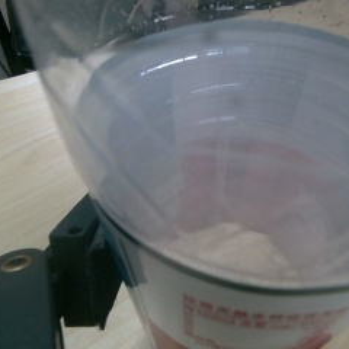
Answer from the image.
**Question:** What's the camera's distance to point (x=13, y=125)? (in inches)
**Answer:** Roughly 10.1in from the viewpoint.

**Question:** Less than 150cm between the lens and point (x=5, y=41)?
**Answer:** Yes.

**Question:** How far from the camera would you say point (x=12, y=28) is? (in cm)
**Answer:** 89.7cm.

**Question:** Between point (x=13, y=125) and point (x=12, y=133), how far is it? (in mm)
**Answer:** approx 9mm

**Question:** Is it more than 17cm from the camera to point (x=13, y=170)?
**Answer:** Yes.

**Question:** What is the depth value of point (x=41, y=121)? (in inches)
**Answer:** Maybe 10.3in.

